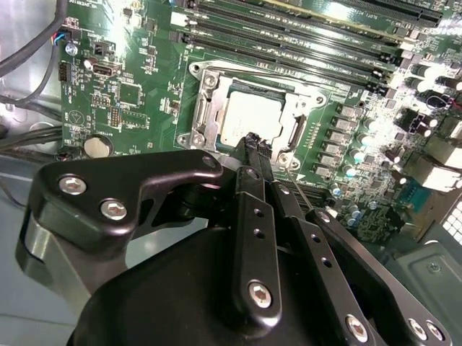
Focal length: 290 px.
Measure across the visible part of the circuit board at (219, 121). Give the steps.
Actual size ≈ 29.8 cm
Opposite edges: (64, 121), (445, 121)
Size in the image = 445 - 64 = 381 px
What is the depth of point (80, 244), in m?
0.069
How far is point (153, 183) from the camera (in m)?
0.090
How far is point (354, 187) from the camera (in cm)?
24.9
